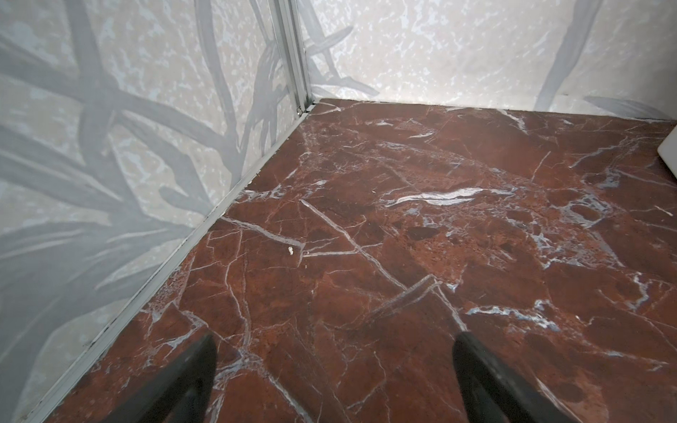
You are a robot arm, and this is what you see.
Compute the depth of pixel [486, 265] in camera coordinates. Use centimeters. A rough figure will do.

Depth: 19cm.

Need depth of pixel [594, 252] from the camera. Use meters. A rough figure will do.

That's 0.19m.

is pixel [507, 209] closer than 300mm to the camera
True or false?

True.

